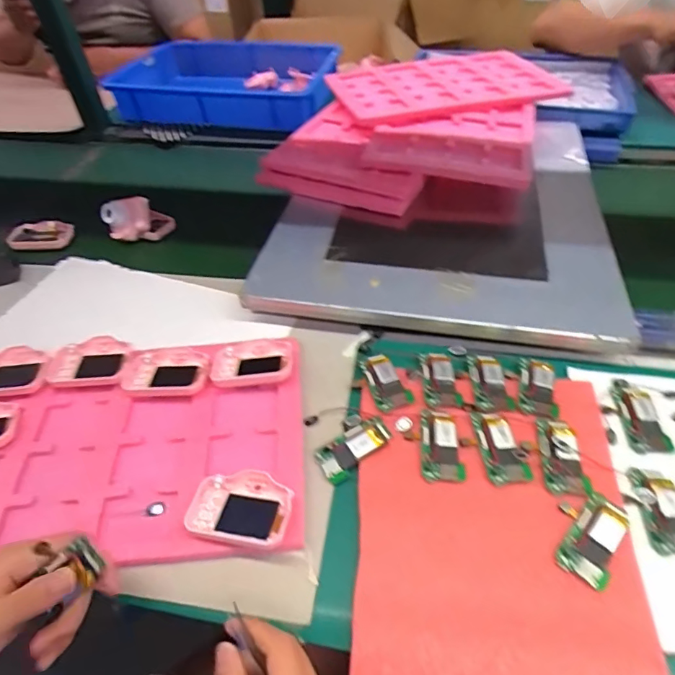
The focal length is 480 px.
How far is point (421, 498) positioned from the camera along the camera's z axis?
415mm

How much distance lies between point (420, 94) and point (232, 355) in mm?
594

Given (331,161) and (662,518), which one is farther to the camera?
(331,161)

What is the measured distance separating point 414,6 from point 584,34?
1.010m

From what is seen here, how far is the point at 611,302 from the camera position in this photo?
0.527 m

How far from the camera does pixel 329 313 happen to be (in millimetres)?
534

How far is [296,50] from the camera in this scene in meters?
1.101

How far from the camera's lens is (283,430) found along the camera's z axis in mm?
467

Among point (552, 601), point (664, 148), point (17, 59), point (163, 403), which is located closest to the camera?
point (552, 601)

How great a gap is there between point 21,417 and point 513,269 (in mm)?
549

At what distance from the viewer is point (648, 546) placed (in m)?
0.386

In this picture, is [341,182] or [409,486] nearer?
[409,486]

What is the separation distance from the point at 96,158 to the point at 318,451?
0.809 m

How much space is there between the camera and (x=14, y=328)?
1.937 ft

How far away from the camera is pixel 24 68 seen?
117.6 cm

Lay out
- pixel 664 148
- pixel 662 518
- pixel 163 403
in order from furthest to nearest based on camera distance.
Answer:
1. pixel 664 148
2. pixel 163 403
3. pixel 662 518

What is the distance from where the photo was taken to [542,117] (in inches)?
31.81

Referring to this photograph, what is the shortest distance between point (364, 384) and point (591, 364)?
0.789 ft

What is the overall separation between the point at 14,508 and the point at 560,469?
0.477 metres

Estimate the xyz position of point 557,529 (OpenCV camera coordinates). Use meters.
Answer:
(0.178, 0.155, 0.391)

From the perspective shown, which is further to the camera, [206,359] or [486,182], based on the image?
[486,182]

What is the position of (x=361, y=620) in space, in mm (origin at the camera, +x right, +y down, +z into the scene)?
(18, 210, 360)

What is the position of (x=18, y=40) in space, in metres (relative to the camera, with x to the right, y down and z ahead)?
(-0.728, -0.677, 1.106)
